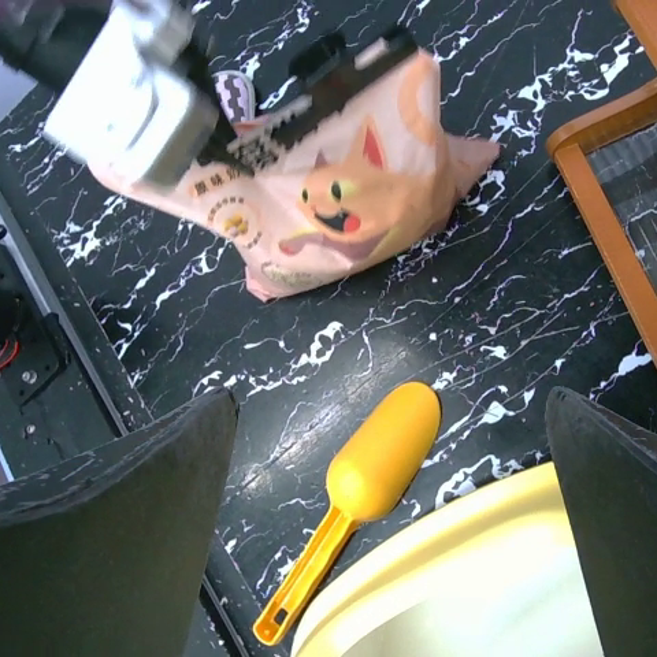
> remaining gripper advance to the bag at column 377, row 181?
Around 23.5 centimetres forward.
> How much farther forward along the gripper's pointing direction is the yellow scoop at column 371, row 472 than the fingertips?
Roughly 9.7 centimetres ahead of the tips.
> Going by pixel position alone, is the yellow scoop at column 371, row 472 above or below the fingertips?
The yellow scoop at column 371, row 472 appears below the fingertips in the shot.
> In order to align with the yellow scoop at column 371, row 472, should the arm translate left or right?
That's left.
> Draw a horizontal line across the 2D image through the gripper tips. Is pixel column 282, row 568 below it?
Yes.
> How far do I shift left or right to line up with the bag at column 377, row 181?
Best guess: 1.3 centimetres to the left.
